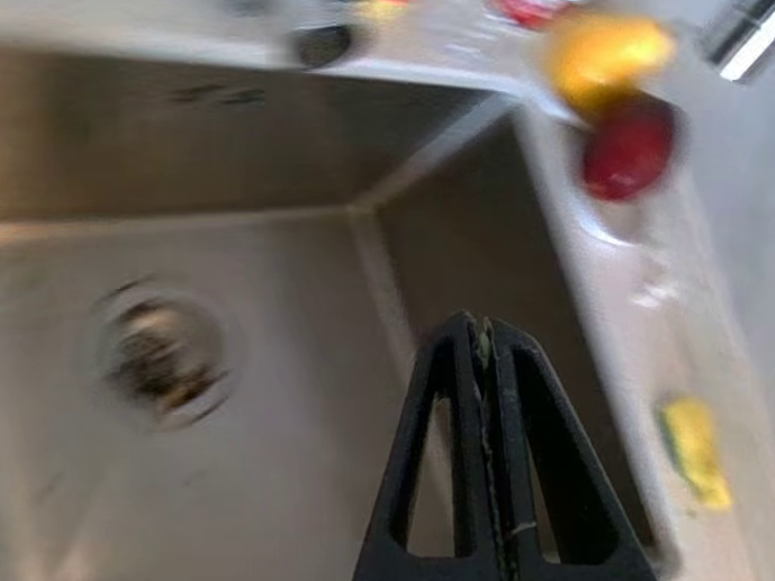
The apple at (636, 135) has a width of 6.4 cm.
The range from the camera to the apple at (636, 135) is 54.5 cm.
